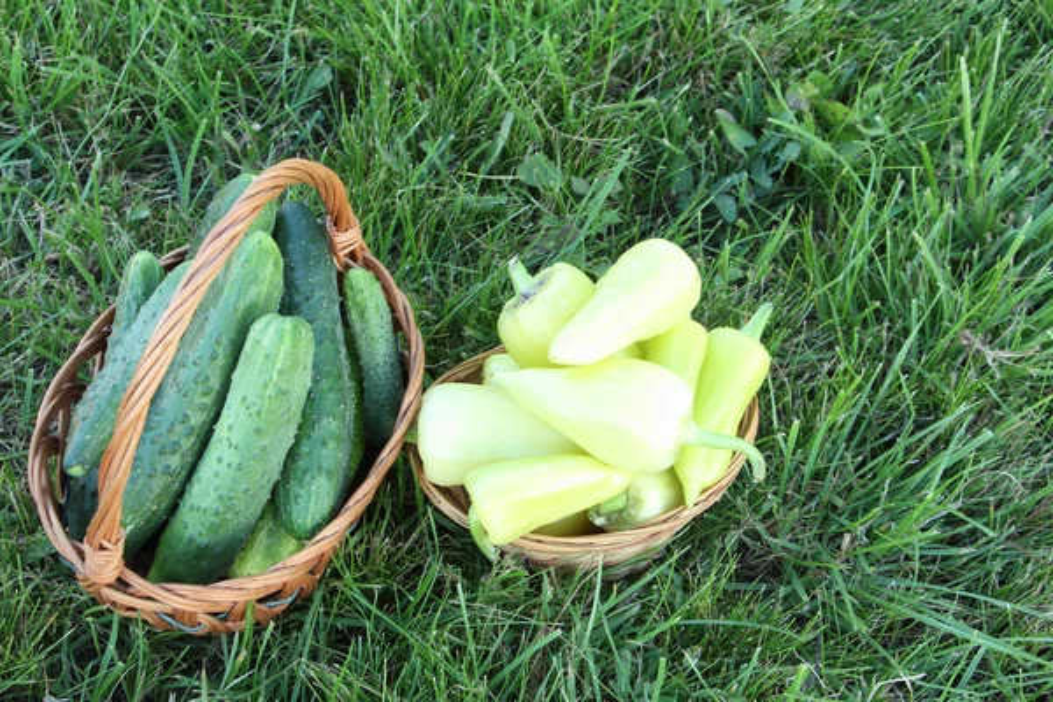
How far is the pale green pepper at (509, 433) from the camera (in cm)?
58.4
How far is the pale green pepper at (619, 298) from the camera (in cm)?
57.7
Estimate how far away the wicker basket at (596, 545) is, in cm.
59.4
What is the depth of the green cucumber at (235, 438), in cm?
55.1
